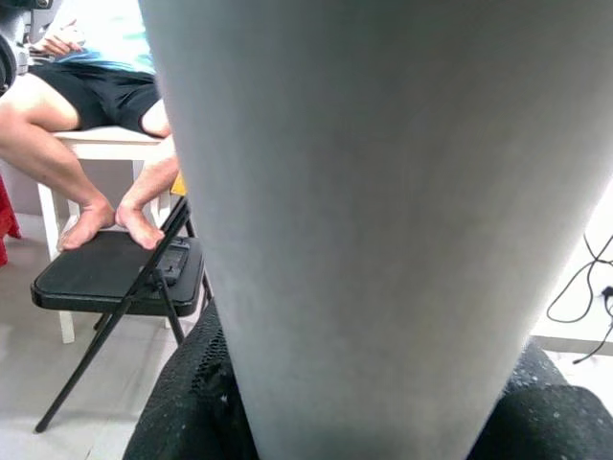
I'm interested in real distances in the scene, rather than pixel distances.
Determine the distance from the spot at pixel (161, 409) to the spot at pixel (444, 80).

approximately 0.062 m

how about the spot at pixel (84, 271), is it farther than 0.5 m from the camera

yep

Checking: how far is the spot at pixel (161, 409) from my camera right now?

approximately 0.061 m

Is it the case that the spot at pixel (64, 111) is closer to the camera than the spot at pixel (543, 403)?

nope

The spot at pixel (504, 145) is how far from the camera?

approximately 0.040 m

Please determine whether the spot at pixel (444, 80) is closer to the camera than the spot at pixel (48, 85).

yep

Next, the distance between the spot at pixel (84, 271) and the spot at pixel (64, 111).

approximately 0.402 m

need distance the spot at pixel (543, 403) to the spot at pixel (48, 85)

approximately 1.157 m

